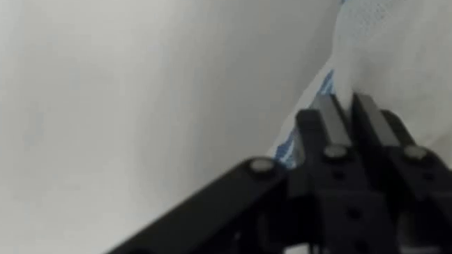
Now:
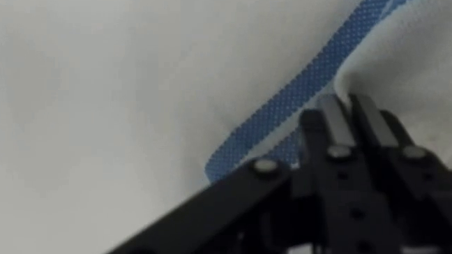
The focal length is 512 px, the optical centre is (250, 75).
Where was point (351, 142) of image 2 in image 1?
on the gripper
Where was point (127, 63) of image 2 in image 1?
out of view
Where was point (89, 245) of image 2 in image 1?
out of view
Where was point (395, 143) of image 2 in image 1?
on the gripper
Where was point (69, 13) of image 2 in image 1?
out of view
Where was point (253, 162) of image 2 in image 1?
on the gripper
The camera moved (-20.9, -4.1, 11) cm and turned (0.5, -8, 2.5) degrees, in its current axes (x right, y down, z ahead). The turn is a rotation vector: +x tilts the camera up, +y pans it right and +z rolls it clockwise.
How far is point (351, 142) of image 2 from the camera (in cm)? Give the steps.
Match in image 1: it moves with the camera, so can't triangulate
Depth ≈ 13.8 cm
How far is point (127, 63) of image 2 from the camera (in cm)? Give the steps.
Match in image 1: out of view, so can't triangulate
Depth ≈ 25.0 cm
